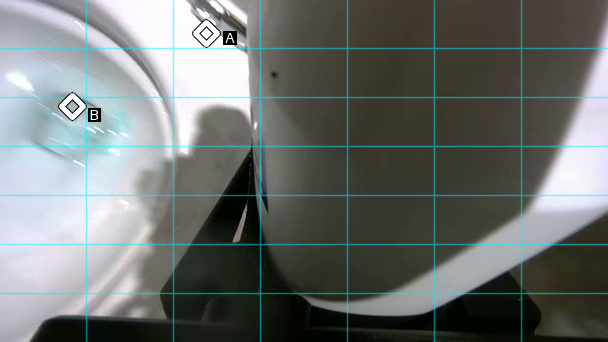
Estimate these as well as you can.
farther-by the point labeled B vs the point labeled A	45 millimeters
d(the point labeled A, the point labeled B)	181 millimeters
